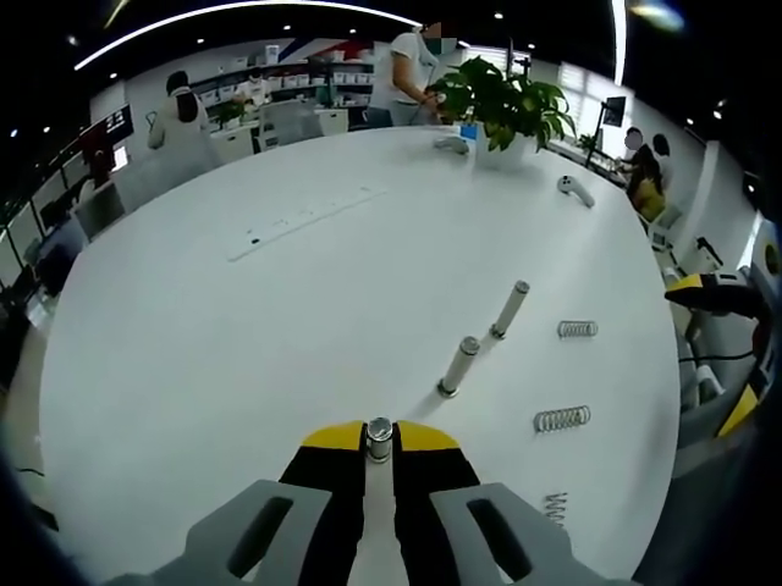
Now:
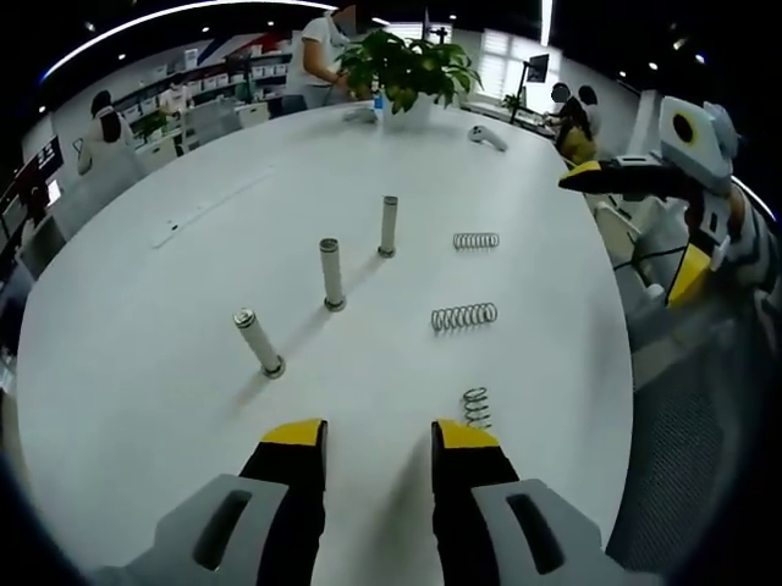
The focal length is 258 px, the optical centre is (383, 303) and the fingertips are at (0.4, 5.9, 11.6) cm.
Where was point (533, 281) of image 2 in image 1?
[617, 379]
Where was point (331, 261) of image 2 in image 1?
[466, 361]
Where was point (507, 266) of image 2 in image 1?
[599, 361]
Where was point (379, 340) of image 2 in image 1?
[486, 436]
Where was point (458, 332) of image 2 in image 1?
[554, 433]
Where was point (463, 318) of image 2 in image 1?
[563, 421]
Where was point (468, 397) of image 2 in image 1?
[551, 499]
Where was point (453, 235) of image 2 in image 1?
[559, 321]
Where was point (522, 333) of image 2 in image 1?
[602, 436]
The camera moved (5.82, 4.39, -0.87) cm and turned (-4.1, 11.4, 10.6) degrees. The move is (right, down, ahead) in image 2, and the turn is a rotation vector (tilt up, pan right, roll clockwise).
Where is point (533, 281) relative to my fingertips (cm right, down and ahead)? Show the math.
Match in image 1: (617, 379)
Lens distortion: too large to triangulate
Estimated depth ≈ 23.4 cm
Right of the camera ≈ 15.4 cm
Down from the camera ≈ -2.2 cm
Offset = (right, down, depth) − fingertips = (15.4, -2.2, 23.4) − (0.4, 5.9, 11.6) = (15.0, -8.1, 11.8) cm
Between the fingers? no
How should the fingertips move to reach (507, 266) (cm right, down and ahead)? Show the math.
Match in image 1: (599, 361)
Lens distortion: too large to triangulate
Estimated depth ≈ 24.5 cm
Right of the camera ≈ 12.9 cm
Down from the camera ≈ -3.8 cm
Offset = (right, down, depth) − fingertips = (12.9, -3.8, 24.5) − (0.4, 5.9, 11.6) = (12.5, -9.7, 12.9) cm
Between the fingers? no
